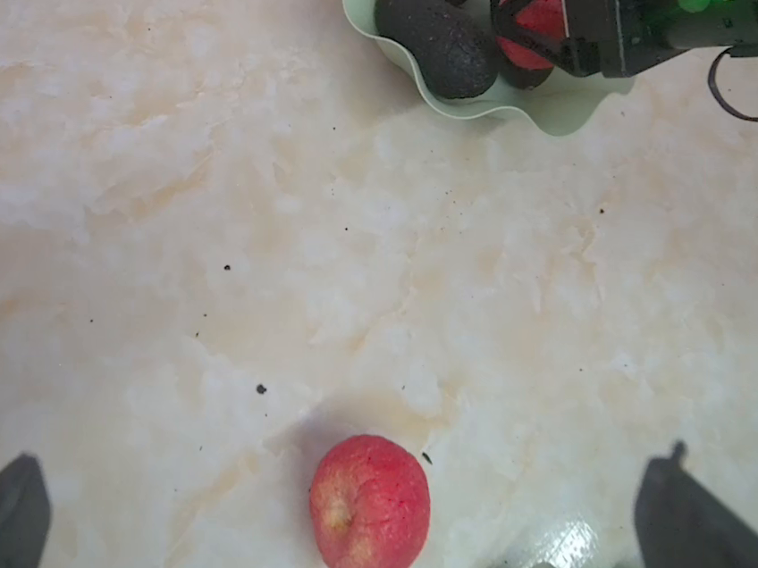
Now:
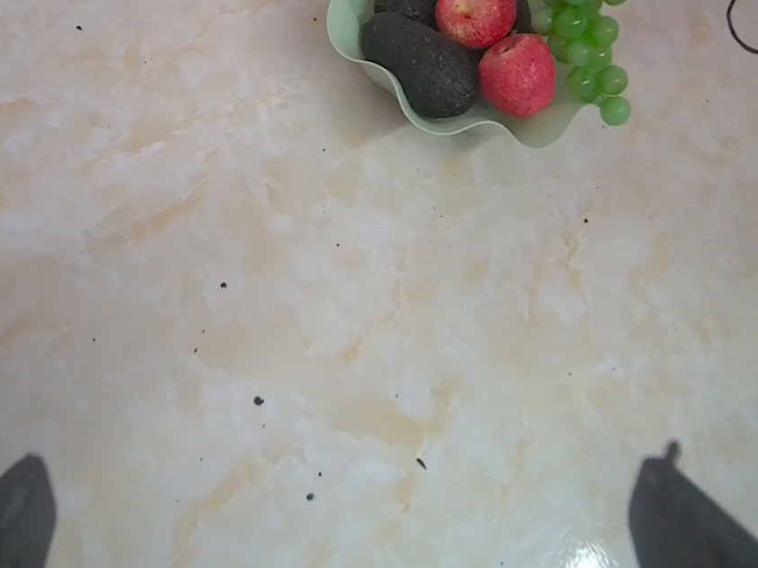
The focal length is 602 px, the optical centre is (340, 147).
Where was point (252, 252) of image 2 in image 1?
[257, 233]
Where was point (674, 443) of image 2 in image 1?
[680, 443]
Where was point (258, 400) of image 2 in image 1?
[261, 388]
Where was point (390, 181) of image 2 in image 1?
[401, 164]
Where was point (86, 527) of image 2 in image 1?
[81, 515]
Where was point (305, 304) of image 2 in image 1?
[311, 290]
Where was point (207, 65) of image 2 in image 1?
[214, 35]
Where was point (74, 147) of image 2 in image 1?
[73, 117]
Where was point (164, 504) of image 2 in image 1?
[161, 493]
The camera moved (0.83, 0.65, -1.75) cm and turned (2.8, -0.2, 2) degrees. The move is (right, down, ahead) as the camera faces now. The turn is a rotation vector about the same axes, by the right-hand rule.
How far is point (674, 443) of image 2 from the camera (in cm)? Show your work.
Same point in image 1: (680, 443)
Lens distortion: small, but non-square pixels can throw off triangulation
Depth ≈ 37.0 cm
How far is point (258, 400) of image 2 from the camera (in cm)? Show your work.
Same point in image 1: (261, 388)
Lens distortion: small, but non-square pixels can throw off triangulation
Depth ≈ 32.5 cm
